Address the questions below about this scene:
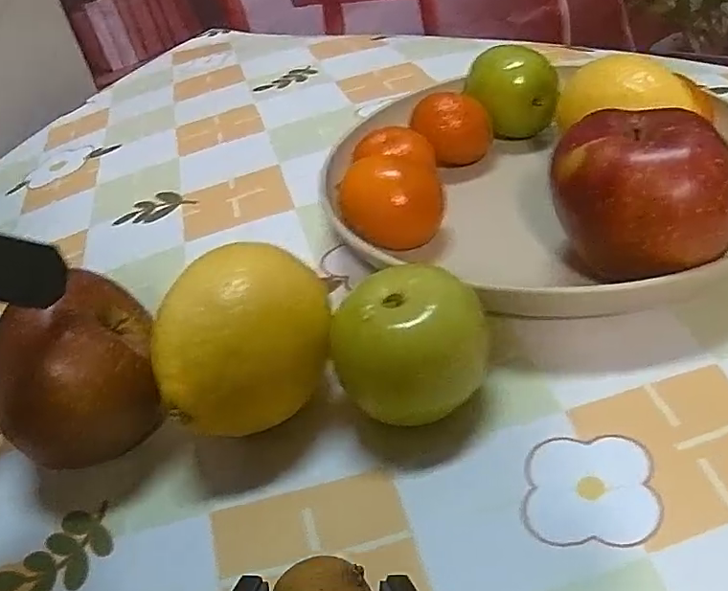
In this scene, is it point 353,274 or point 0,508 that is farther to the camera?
point 353,274

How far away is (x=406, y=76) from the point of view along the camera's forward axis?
0.460 m

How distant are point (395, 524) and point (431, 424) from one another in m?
0.037

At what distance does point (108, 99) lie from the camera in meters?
0.576

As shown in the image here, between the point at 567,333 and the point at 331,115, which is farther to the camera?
the point at 331,115

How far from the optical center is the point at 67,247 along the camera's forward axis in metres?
0.370

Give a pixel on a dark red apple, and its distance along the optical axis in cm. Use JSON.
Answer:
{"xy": [75, 379], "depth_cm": 20.2}

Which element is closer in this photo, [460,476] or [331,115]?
[460,476]

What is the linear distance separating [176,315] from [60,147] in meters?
0.371

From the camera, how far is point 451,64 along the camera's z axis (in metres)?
0.465

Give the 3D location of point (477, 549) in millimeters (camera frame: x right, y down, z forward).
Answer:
(31, 66, 178)

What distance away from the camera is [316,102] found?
1.476 feet

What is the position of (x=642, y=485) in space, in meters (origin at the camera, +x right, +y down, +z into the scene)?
(0.078, 0.050, 0.182)

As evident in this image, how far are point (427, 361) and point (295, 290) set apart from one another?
0.147 feet

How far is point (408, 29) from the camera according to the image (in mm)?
926

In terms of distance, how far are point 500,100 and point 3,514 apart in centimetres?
27.7

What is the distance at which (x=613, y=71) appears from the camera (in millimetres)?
266

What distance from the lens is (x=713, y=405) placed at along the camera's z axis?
19.9cm
